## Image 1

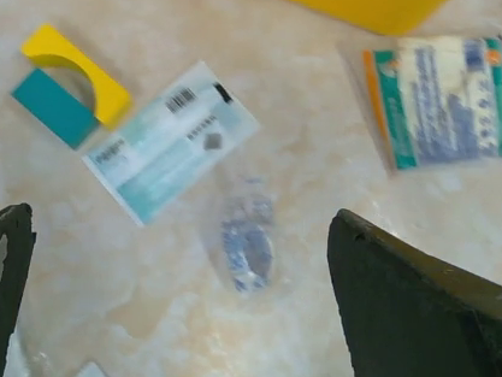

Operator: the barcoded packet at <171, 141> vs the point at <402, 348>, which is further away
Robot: The barcoded packet at <171, 141>
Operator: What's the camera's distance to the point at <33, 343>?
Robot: 31 cm
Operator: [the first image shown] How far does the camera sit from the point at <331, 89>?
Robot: 36 cm
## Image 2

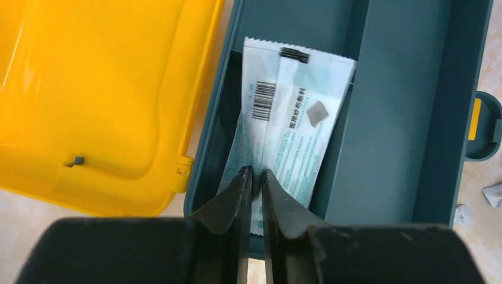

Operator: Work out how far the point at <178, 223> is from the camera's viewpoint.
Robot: 3 cm
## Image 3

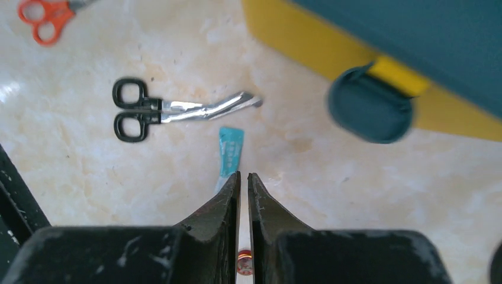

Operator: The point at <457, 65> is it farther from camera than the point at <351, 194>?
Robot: No
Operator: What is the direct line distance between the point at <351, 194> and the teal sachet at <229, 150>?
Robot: 13 cm
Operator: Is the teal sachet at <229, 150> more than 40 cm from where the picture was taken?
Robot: No
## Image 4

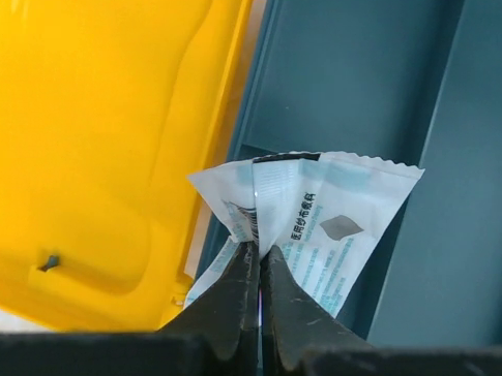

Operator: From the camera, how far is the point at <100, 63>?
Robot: 23 cm
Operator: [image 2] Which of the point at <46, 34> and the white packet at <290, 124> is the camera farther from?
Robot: The point at <46, 34>
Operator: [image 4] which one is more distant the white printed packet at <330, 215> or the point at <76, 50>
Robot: The point at <76, 50>
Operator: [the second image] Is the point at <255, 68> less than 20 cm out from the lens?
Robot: Yes
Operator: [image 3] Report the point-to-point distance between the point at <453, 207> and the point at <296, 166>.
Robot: 17 cm
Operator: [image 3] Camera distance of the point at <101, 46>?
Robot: 25 cm
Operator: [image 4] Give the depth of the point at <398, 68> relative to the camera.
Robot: 20 cm
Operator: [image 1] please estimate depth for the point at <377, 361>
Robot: 12 cm
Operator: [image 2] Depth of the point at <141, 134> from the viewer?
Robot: 17 cm
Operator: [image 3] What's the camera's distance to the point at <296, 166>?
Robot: 26 cm
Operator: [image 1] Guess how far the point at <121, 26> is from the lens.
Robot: 34 cm
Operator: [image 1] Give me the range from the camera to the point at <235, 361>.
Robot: 33 cm
